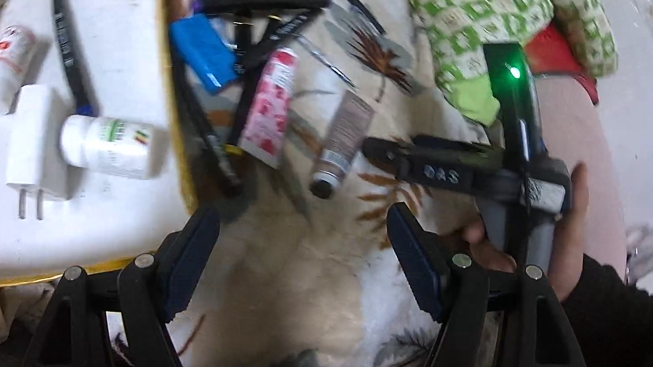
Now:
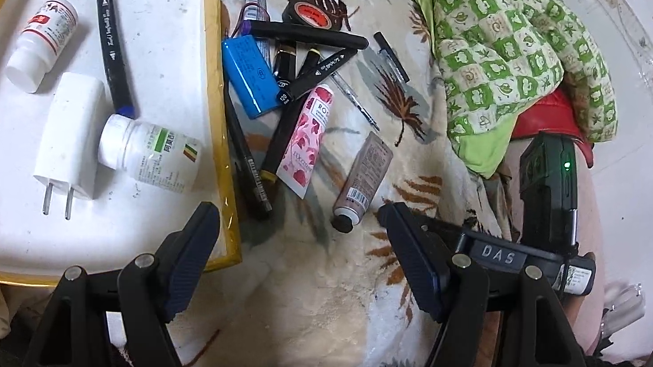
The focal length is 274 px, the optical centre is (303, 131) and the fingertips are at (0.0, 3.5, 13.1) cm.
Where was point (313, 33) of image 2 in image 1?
out of view
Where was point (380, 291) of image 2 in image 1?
[373, 258]
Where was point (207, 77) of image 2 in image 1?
[162, 63]
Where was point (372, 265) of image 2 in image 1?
[362, 231]
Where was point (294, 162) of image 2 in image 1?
[258, 132]
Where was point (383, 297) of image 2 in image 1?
[376, 264]
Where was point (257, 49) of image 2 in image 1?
[209, 26]
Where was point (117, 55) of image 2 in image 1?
[74, 61]
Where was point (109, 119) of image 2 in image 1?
[67, 120]
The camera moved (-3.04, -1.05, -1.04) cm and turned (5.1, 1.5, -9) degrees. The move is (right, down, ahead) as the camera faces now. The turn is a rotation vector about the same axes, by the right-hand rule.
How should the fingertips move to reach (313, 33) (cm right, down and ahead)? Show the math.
In image 1: out of view, so can't triangulate
Depth by eye ≈ 25.2 cm
Right of the camera ≈ 1.0 cm
Down from the camera ≈ -9.4 cm
From the fingertips = (right, down, depth) − fingertips = (1.0, -9.4, 25.2) − (0.0, 3.5, 13.1) = (1.0, -12.9, 12.1) cm
Is that point where the fingertips would close? no
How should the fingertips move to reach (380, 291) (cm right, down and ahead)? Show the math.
In image 1: (373, 258)
Lens distortion: too large to triangulate
Depth by eye ≈ 18.2 cm
Right of the camera ≈ 6.1 cm
Down from the camera ≈ 12.5 cm
From the fingertips = (right, down, depth) − fingertips = (6.1, 12.5, 18.2) − (0.0, 3.5, 13.1) = (6.1, 9.0, 5.1) cm
Is that point where the fingertips would close? no
